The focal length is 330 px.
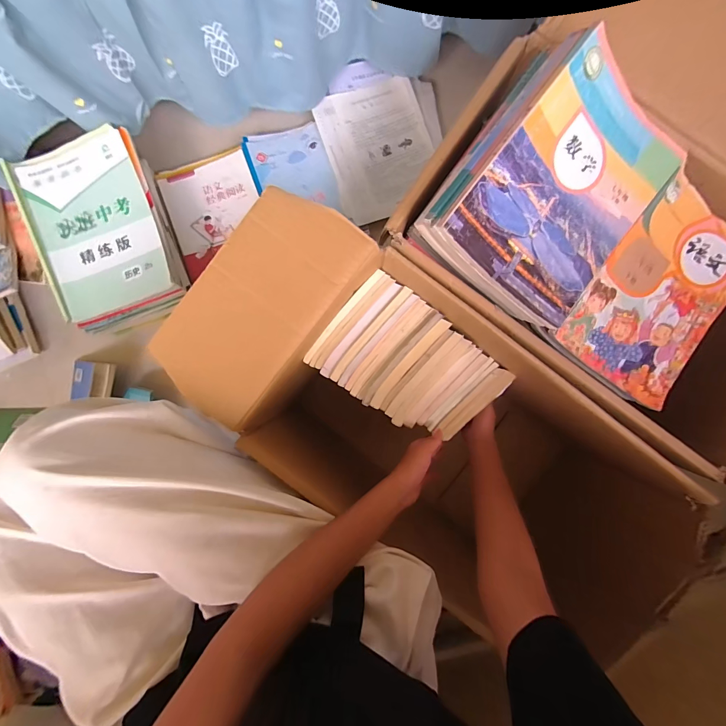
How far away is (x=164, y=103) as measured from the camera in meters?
0.658

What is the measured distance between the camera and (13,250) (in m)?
0.666

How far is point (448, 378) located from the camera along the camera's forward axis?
500 mm

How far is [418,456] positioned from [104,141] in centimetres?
75.2

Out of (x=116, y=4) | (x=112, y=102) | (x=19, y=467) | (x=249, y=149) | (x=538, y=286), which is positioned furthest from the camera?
(x=249, y=149)

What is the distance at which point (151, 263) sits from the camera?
0.573 m

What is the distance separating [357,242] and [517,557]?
402mm

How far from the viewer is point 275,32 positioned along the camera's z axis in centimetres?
51.4

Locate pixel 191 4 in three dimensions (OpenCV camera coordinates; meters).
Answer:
(-0.238, -0.497, 0.455)

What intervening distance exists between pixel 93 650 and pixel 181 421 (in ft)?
0.773

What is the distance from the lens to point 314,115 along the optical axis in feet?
2.160

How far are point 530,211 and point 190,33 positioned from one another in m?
0.557

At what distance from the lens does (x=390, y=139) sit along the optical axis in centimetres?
67.9

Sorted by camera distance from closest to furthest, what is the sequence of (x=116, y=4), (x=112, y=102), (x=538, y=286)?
1. (x=538, y=286)
2. (x=116, y=4)
3. (x=112, y=102)

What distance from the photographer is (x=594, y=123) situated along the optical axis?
376mm

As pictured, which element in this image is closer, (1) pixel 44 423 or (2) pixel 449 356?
(1) pixel 44 423

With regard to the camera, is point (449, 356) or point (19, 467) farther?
point (449, 356)

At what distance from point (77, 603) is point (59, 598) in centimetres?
1.8

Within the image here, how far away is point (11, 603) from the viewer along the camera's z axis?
315 millimetres

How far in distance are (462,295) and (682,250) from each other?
1.033 ft

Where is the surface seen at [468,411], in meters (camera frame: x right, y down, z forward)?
(0.161, 0.074, 0.500)

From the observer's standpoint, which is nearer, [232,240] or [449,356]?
[232,240]

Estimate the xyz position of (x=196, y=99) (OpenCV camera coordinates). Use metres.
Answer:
(-0.297, -0.469, 0.586)
